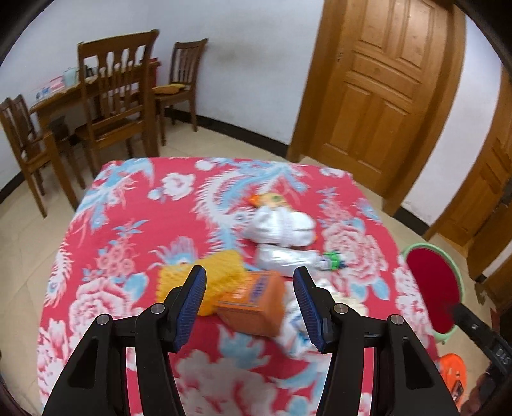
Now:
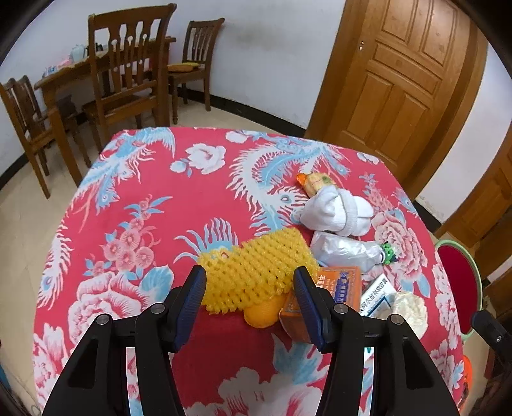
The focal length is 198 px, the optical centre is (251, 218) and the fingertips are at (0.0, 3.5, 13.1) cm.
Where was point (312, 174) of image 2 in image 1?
[265, 195]
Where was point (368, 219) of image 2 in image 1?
[307, 231]
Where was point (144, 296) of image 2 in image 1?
[126, 294]
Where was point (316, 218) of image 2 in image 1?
[254, 233]
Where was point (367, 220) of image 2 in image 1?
[306, 232]
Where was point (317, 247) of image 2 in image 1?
[257, 257]
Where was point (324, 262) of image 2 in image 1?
[263, 268]
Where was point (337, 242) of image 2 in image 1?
[271, 252]
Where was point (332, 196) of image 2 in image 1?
[264, 214]
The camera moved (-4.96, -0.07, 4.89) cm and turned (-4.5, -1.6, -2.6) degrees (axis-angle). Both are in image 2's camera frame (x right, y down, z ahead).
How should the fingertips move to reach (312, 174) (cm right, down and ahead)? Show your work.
Match in image 1: (265, 195)
Lens distortion: too large to triangulate
Estimated depth ≈ 24.3 cm
Right of the camera ≈ 7.8 cm
Down from the camera ≈ -5.7 cm
Offset = (right, down, depth) - fingertips = (7.8, -5.7, 24.3) - (0.0, 3.5, 13.1) = (7.8, -9.2, 11.2) cm
Between the fingers? no
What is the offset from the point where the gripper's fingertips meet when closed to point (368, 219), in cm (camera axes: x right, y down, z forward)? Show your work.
Match in image 1: (307, 231)
Lens distortion: too large to triangulate
Estimated depth ≈ 18.8 cm
Right of the camera ≈ 12.6 cm
Down from the camera ≈ 0.0 cm
Offset = (right, down, depth) - fingertips = (12.6, 0.0, 18.8) - (0.0, 3.5, 13.1) = (12.6, -3.5, 5.7) cm
Between the fingers? no
